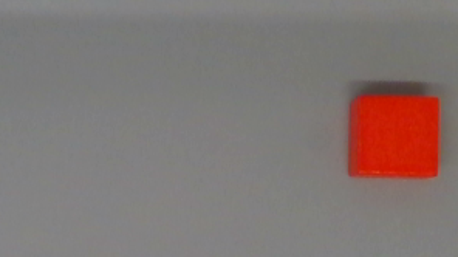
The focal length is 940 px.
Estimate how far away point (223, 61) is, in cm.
54.1
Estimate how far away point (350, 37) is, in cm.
54.4
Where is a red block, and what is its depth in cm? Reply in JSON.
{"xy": [393, 127], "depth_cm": 52.1}
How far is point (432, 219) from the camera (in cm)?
54.0
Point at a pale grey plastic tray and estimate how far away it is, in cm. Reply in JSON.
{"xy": [14, 233], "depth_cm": 53.1}
